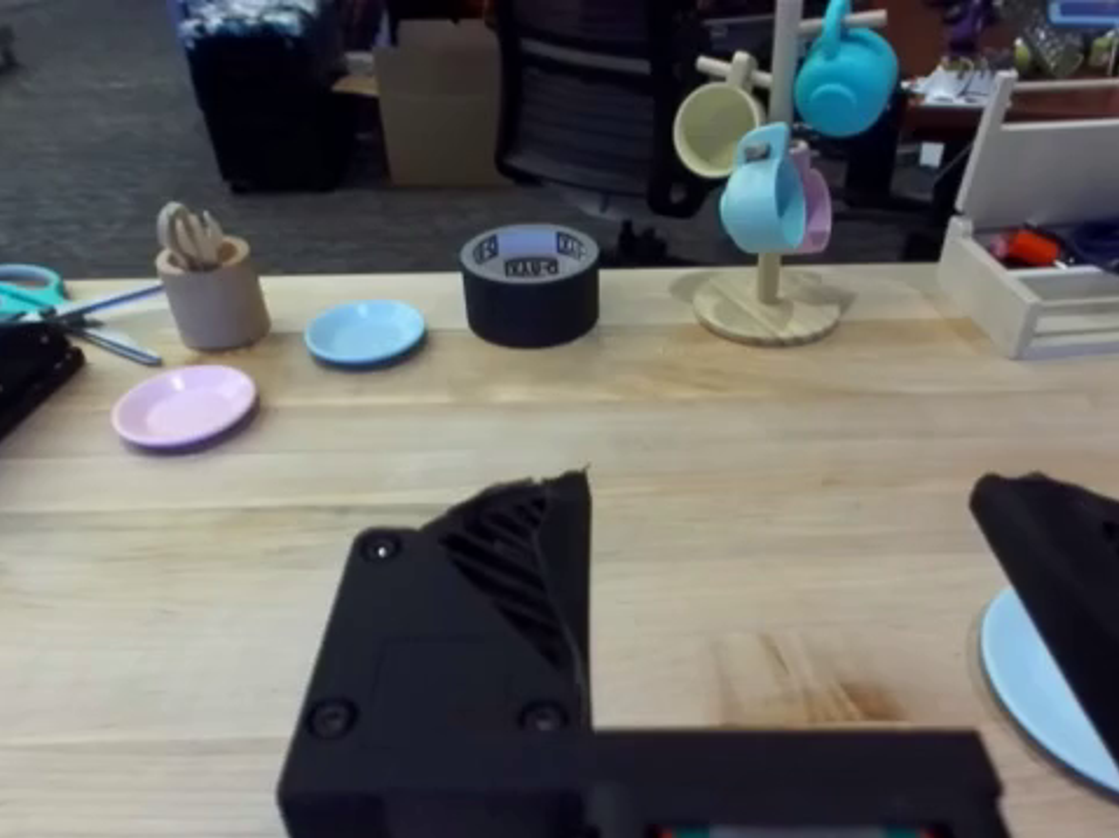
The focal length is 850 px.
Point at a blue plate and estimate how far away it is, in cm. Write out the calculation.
Position in the image: (366, 331)
Endpoints: (305, 333), (424, 333)
Size in the image = 424 - 305 = 119 px
True size ≈ 7.9 cm
Distance = focal length · true size / size in the image = 850 · 7.9 / 119 = 56.4 cm
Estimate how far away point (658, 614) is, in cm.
38.4
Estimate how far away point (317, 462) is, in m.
0.478
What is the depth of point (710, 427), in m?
0.499
